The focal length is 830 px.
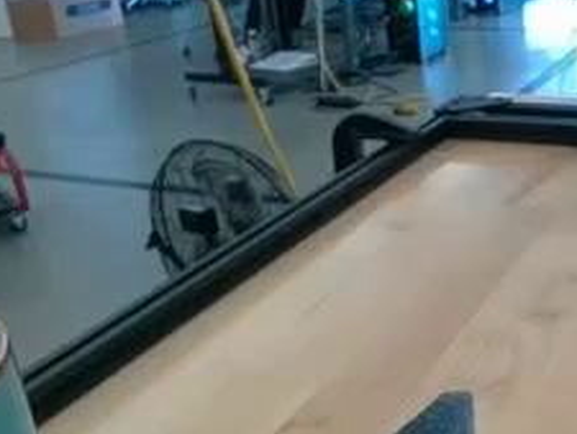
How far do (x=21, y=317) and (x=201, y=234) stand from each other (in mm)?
891

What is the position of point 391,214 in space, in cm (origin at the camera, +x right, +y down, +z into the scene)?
(7.6, -0.2, 61.3)

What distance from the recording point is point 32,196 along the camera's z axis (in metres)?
3.617

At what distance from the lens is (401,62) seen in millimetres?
4789

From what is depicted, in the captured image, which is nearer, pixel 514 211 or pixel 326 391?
pixel 326 391

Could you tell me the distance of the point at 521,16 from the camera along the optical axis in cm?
474.3

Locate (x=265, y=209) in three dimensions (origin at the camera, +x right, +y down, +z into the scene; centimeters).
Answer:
(-3.9, -1.5, 183.3)

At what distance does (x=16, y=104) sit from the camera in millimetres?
5053

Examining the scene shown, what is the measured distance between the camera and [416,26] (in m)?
4.709

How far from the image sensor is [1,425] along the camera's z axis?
0.233 m

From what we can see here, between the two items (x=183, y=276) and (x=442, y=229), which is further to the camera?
(x=442, y=229)

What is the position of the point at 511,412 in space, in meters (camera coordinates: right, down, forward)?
(0.099, 0.088, 0.361)

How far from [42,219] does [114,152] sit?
776mm

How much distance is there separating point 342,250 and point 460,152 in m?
0.219

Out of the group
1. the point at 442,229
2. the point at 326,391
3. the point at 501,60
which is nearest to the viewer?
the point at 326,391

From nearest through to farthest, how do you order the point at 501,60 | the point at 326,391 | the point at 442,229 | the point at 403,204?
the point at 326,391, the point at 442,229, the point at 403,204, the point at 501,60

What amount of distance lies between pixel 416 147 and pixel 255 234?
219 mm

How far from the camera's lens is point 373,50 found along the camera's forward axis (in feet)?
16.151

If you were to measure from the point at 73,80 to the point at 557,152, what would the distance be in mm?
5042

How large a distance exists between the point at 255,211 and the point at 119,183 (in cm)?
187.7

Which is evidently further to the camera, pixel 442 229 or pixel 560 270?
pixel 442 229

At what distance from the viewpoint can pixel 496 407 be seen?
0.368 metres

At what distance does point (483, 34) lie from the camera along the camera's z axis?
452.6 centimetres
